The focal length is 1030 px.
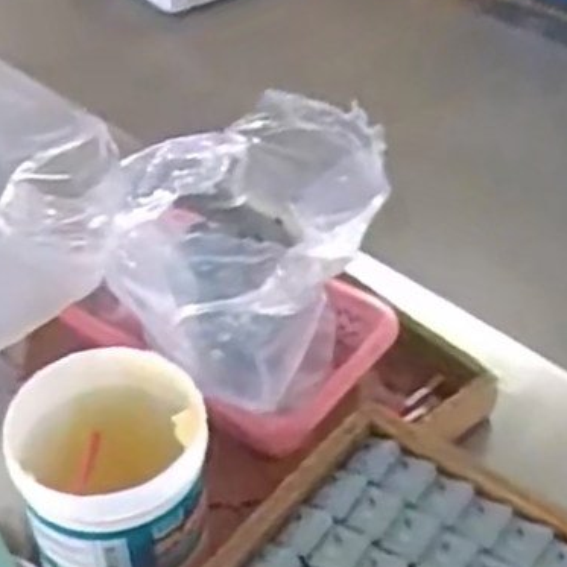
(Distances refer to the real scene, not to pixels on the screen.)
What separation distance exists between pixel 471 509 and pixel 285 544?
0.349 feet

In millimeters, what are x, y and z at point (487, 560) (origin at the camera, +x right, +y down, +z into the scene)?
(109, 149, 560)

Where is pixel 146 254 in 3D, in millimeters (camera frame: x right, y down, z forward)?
(-84, -18, 627)

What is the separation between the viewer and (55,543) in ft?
1.996

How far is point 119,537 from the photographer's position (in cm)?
58.9

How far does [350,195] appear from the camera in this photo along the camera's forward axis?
2.426 feet

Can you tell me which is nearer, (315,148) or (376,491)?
(376,491)

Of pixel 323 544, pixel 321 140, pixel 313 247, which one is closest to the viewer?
pixel 323 544

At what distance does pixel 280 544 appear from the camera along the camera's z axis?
576 millimetres

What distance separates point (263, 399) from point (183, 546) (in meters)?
0.132

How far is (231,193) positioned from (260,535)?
0.368 m

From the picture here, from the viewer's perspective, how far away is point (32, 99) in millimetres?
790

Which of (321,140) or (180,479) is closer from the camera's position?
(180,479)

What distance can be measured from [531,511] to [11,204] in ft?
1.281

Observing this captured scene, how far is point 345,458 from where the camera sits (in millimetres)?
611

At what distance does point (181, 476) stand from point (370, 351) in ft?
0.715

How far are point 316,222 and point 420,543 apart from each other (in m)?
0.243

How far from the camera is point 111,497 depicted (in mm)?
568

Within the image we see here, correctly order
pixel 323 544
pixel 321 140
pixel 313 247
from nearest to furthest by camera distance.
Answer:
pixel 323 544 < pixel 313 247 < pixel 321 140

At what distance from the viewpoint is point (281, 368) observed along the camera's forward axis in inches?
28.55

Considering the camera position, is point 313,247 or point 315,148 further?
point 315,148

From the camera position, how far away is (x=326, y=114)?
83.0 centimetres

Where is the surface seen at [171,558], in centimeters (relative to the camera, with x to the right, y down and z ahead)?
(-6.9, 17.0, 62.6)
